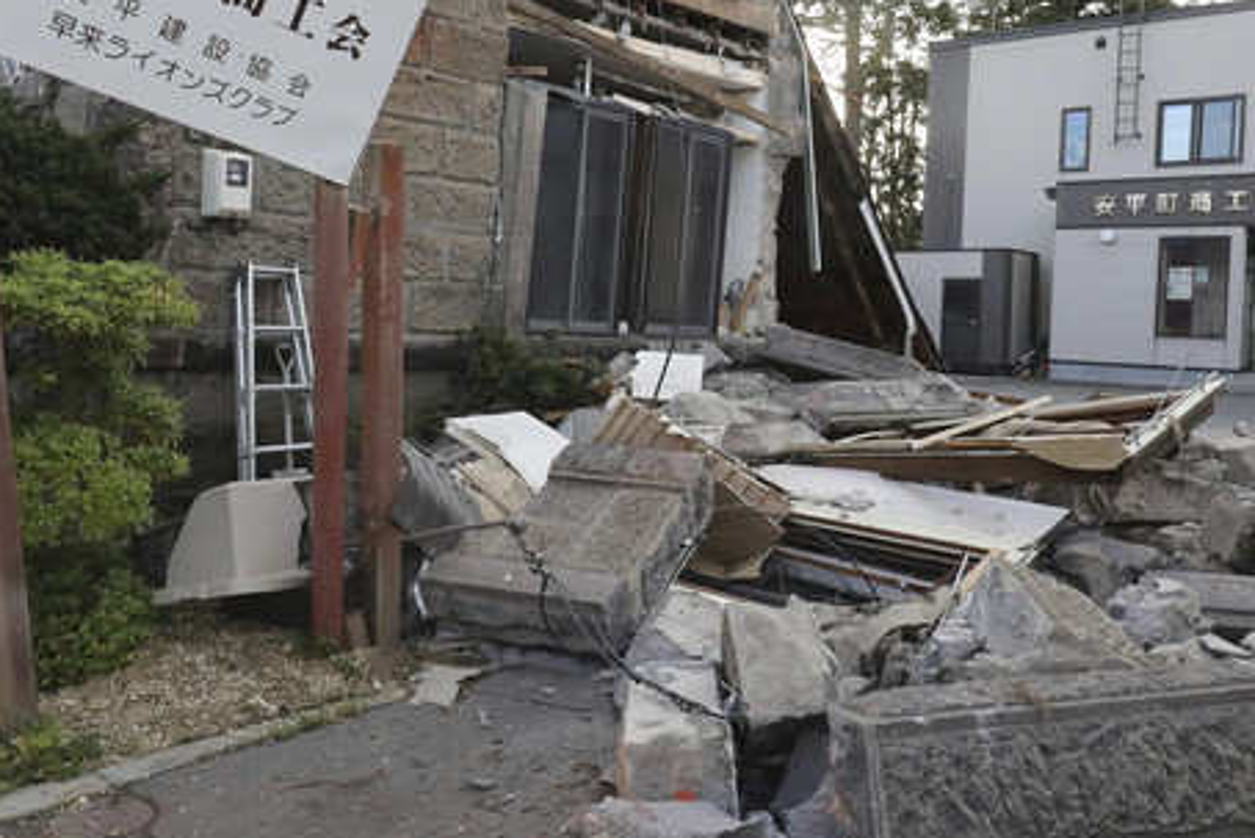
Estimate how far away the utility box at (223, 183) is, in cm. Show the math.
Opposite edges: (227, 149), (227, 219)
Physical size ≈ 36.5 cm
Size in pixels = 219 − 149 = 70 px
Focal length ≈ 1170 px
Depth = focal length × physical size ÷ size in pixels = 1170 × 36.5 ÷ 70 = 610.1 cm
